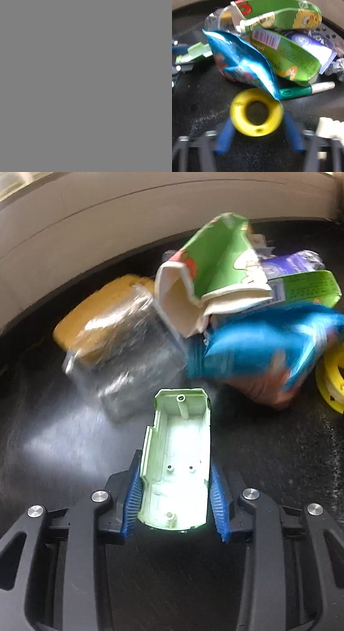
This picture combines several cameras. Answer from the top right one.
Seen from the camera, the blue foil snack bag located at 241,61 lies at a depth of 9.5 cm.
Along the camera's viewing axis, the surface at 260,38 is 11.5 cm out.
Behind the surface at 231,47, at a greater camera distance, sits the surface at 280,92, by 2.7 cm.
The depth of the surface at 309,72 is 9.4 cm.
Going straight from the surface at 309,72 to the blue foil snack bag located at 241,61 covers 7.1 cm.
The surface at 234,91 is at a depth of 13.6 cm.
